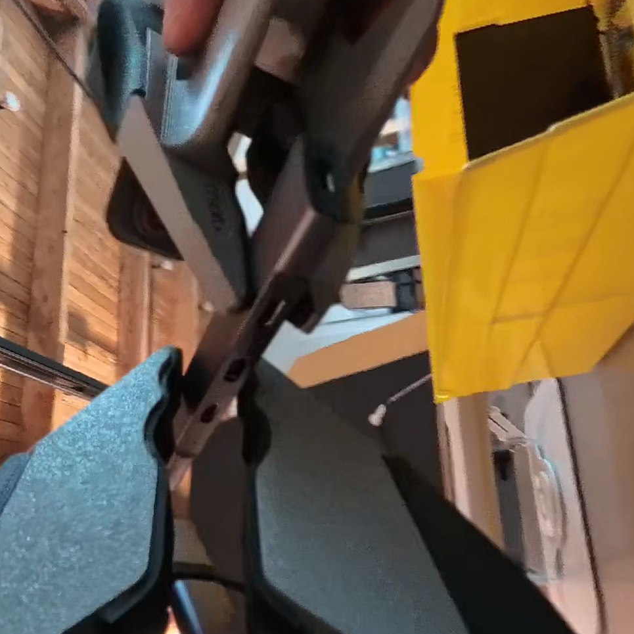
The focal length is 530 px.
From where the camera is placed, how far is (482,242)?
0.756 feet

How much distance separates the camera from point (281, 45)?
17.1 cm

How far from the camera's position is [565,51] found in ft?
1.227

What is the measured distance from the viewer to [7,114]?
3.824 metres

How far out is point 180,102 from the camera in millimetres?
133

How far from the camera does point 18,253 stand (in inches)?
143.39

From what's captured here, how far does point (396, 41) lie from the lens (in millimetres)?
132

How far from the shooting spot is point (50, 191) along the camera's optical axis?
13.190 ft

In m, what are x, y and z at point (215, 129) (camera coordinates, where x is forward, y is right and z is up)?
(0.126, -0.025, 0.041)

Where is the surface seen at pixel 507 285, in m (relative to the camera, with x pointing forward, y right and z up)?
(0.271, 0.082, 0.011)

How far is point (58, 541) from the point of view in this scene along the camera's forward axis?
6.8cm

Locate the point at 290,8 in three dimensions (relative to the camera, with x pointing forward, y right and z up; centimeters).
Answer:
(16.7, -1.0, 8.5)
